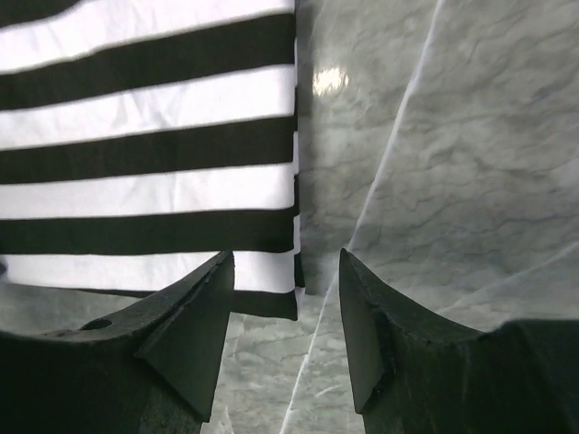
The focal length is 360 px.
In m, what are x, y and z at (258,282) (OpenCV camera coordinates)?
(-0.015, 0.032, 0.177)

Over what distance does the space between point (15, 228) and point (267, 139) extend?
174 millimetres

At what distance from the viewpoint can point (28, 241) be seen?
0.724ft

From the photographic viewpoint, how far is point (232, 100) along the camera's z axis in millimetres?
157

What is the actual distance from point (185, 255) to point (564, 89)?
179 mm

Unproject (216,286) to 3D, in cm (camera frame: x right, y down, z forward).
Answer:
(-2.4, 2.3, 12.0)

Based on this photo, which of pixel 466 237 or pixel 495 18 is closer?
pixel 495 18

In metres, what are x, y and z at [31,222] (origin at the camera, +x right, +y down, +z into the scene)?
(-0.153, 0.004, 0.216)

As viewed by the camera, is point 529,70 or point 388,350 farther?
point 529,70

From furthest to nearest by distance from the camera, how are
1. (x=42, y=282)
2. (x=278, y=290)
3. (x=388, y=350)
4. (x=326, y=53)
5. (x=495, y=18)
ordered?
(x=42, y=282) > (x=278, y=290) > (x=326, y=53) > (x=495, y=18) > (x=388, y=350)

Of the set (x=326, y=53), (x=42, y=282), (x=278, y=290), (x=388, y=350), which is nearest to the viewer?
(x=388, y=350)

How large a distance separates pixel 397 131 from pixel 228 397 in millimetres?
189

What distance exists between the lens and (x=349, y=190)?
164 millimetres

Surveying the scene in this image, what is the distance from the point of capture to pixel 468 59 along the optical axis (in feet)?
0.44

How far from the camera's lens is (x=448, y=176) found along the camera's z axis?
0.486ft

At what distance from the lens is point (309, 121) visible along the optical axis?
16.1 centimetres

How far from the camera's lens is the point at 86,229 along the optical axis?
20.6 centimetres

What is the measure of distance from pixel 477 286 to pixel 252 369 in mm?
134

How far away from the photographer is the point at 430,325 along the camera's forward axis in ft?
0.24

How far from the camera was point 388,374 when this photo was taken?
6.6 centimetres

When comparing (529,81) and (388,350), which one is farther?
(529,81)

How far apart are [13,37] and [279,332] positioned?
0.669ft

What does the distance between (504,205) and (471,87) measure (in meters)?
0.05
